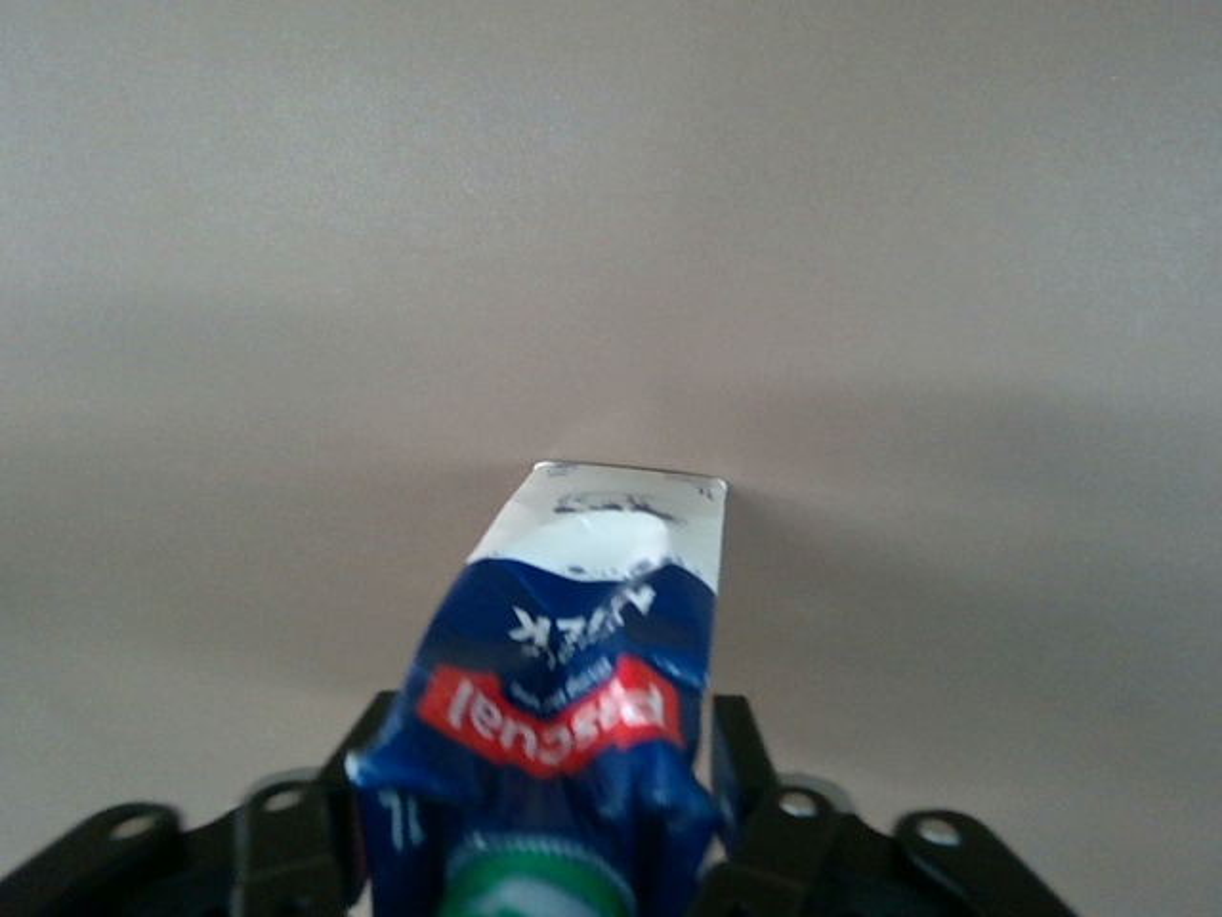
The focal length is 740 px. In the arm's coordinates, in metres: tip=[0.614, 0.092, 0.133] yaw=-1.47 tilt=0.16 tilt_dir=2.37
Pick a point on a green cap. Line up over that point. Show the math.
Green cap: at (516, 879)
Spot straight below the gripper: (628, 535)
Offset right in the image ≈ 0.004 m
Offset up in the image ≈ 0.014 m (as if seen from straight overhead; perspective puts the point's pixel below the landing spot)
Image right, in the arm's axes = (cos(yaw), sin(yaw)) = (cos(-1.47), sin(-1.47)) = (0.101, -0.995)
Image up, in the arm's axes = (-sin(yaw), cos(yaw)) = (0.995, 0.101)
Move = offset right × image right + offset up × image up = 0.004 × (0.101, -0.995) + 0.014 × (0.995, 0.101) = (0.014, -0.003) m
Target = tip + move = (0.614, 0.092) + (0.014, -0.003) = (0.628, 0.089) m
Distance to move = √(0.014² + (-0.003)²) = 0.014 m
Lined up before moving (within 0.02 m)? 0.014 < 0.02, so yes
